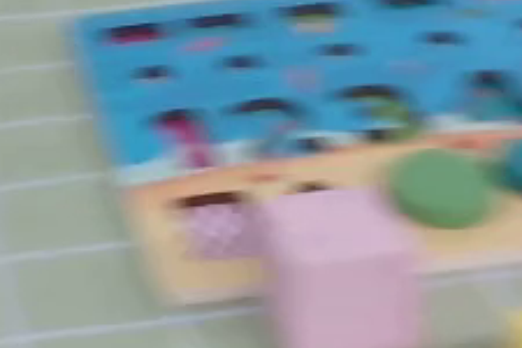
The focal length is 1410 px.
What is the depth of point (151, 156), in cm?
48.1
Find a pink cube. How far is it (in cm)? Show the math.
Pixel: (342, 263)
Opposite edges: (268, 287), (419, 262)
Span in pixels = sqrt((419 - 268)**2 + (287 - 262)**2) = 153 px
Physical span ~ 4.3 cm
Distance from the camera = focal length * physical span / span in pixels = 1410 * 4.3 / 153 = 39.6 cm
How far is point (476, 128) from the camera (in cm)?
48.9
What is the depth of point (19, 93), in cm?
52.8
